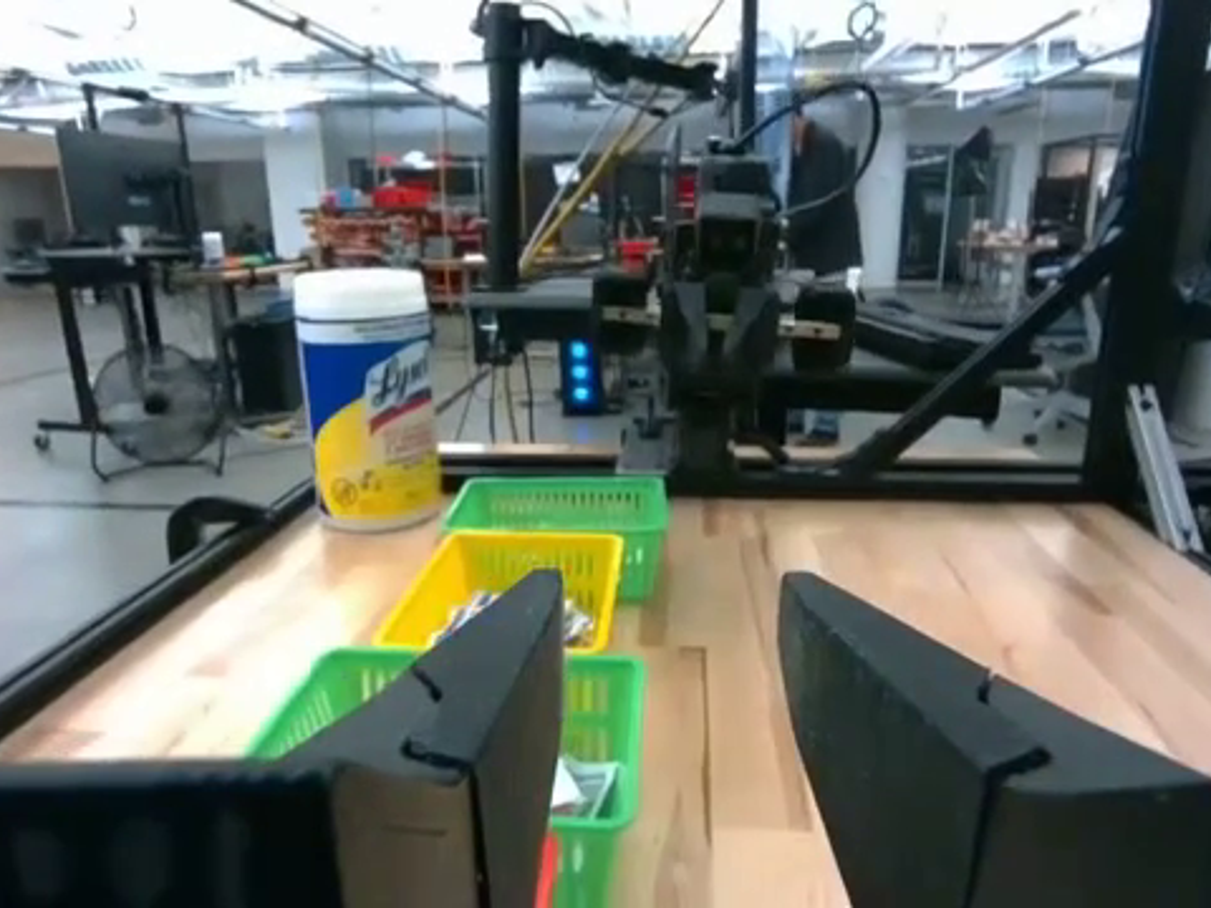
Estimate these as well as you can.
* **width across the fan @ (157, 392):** 549 mm
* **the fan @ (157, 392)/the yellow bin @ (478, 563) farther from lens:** the fan
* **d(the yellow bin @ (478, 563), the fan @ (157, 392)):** 3584 mm
